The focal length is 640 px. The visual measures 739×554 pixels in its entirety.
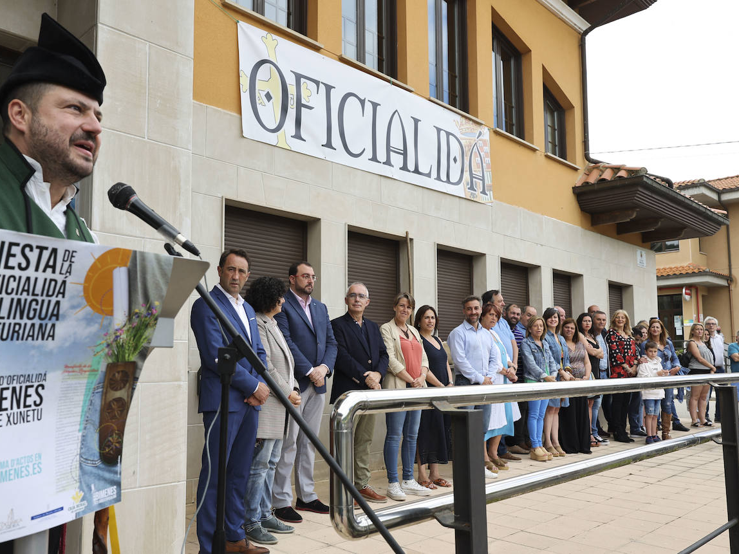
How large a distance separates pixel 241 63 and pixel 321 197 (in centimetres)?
157

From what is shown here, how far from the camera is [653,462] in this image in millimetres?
7984

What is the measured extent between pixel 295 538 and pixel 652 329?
779 centimetres

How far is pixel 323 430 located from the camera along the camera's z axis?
6.17 m

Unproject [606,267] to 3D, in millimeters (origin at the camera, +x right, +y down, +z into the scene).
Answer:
(4475, -183, 12429)

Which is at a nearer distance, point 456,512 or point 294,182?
point 456,512

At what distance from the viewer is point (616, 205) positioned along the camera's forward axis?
11.6 meters

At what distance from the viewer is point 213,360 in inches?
161

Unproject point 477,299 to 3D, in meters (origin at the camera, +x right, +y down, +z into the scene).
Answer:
(1.20, 0.25, 7.18)

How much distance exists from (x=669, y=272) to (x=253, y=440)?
1012 inches

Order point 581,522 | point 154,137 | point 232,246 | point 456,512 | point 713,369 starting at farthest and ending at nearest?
1. point 713,369
2. point 232,246
3. point 581,522
4. point 154,137
5. point 456,512

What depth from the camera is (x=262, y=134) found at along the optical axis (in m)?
6.23

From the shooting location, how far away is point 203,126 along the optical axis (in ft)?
18.8

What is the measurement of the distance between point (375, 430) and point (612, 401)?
180 inches

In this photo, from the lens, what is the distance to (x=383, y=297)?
7.84m

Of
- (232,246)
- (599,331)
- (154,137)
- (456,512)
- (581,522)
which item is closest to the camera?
(456,512)

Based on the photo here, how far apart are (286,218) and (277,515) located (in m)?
3.03

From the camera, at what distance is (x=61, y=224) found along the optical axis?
1598 mm

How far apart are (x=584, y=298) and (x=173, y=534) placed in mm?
9323

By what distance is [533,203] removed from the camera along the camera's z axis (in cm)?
1045

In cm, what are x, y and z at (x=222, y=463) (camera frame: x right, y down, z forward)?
(-48, 61, 208)

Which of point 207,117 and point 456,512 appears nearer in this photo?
point 456,512

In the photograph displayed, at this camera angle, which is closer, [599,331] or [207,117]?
[207,117]
